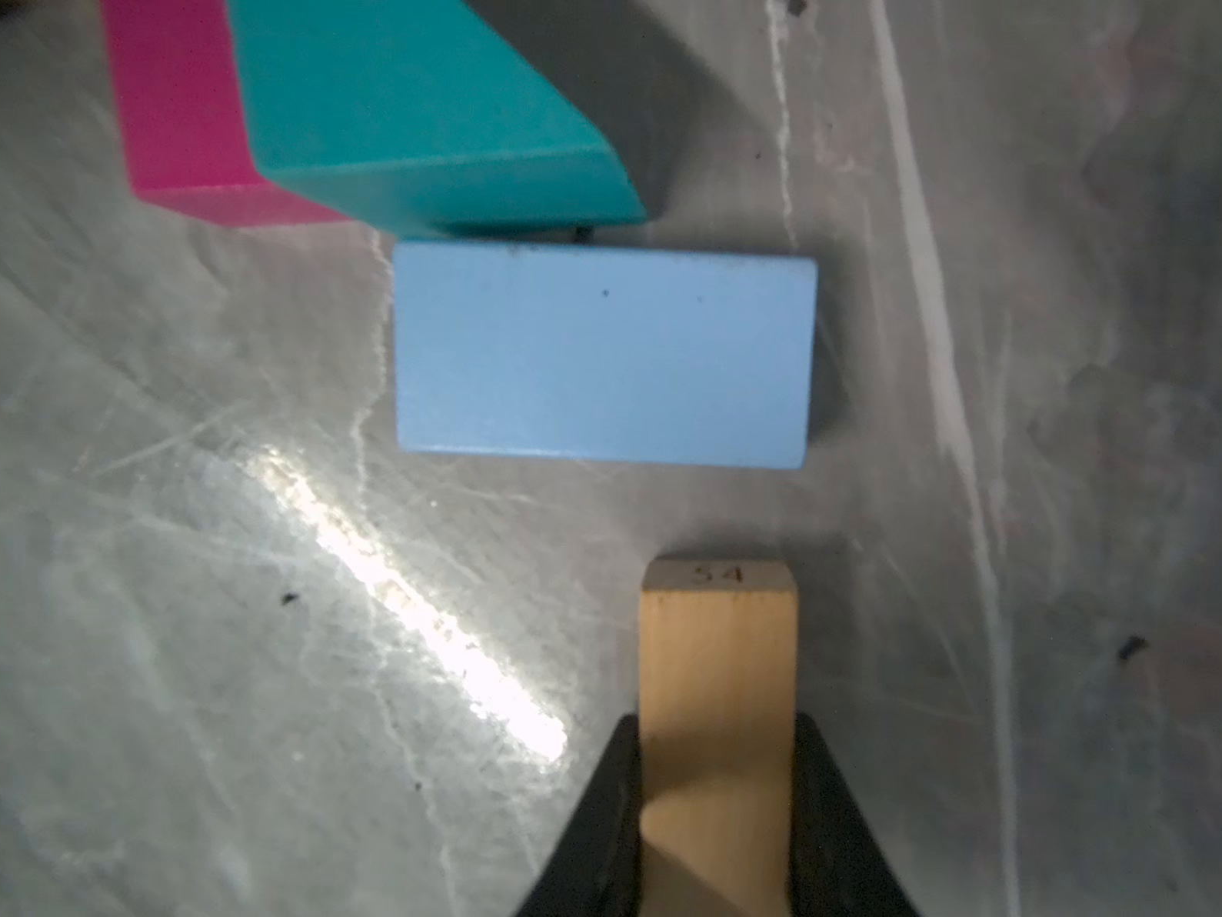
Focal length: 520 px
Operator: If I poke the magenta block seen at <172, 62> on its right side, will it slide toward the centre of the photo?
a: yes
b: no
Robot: b
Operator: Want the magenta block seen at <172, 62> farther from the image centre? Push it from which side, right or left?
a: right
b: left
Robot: a
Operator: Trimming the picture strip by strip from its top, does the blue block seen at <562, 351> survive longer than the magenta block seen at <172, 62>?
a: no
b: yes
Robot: b
